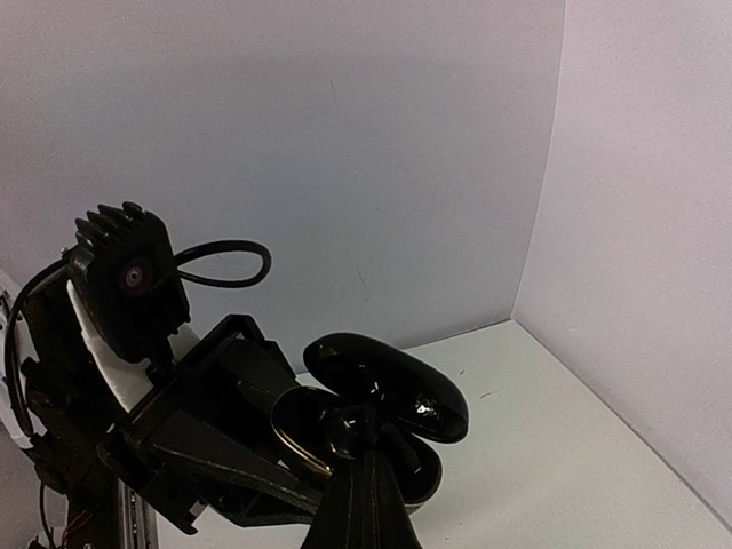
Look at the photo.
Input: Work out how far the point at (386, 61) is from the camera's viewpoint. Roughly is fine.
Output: 46 cm.
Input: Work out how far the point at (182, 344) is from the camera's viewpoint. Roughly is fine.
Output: 17 cm.
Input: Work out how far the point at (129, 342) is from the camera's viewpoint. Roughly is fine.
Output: 12 cm.
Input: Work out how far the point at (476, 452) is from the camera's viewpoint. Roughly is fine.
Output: 50 cm.
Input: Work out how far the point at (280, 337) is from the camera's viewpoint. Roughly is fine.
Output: 61 cm.
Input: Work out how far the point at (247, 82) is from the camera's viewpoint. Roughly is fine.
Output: 42 cm.
